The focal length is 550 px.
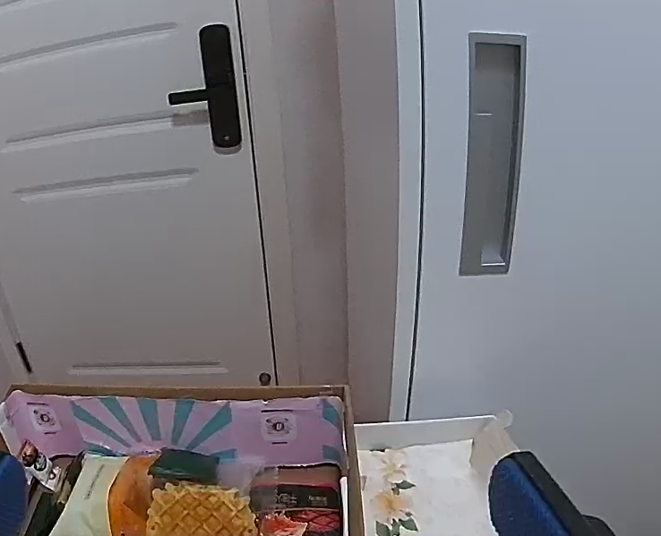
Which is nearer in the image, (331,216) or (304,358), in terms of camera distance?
(331,216)

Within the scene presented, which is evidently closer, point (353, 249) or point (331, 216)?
point (353, 249)

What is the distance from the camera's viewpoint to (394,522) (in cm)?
43.4

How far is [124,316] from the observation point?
1.379 metres

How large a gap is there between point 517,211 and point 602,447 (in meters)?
0.349

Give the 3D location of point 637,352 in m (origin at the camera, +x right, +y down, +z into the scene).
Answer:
(0.330, 0.083, 0.516)

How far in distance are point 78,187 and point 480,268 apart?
1.055 metres

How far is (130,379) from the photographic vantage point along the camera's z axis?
1487 millimetres

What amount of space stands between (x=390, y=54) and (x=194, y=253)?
989 millimetres

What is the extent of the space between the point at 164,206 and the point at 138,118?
21.8 centimetres

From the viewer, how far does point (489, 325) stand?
48.3 cm

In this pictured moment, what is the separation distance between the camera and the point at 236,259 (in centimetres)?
131.3

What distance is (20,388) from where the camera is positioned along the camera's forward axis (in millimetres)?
436

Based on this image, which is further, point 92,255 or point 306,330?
point 306,330

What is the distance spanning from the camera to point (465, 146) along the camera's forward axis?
0.404 m

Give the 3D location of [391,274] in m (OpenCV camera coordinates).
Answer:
(0.054, 0.005, 0.484)

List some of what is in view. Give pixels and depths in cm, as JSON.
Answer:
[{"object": "pale green packet", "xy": [86, 503], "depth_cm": 37.4}, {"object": "waffle pack", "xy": [202, 521], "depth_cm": 36.2}, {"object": "white door", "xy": [93, 67], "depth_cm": 107.2}, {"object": "dark red packet", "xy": [308, 510], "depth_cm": 42.1}]

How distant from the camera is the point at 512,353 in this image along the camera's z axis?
0.501 metres
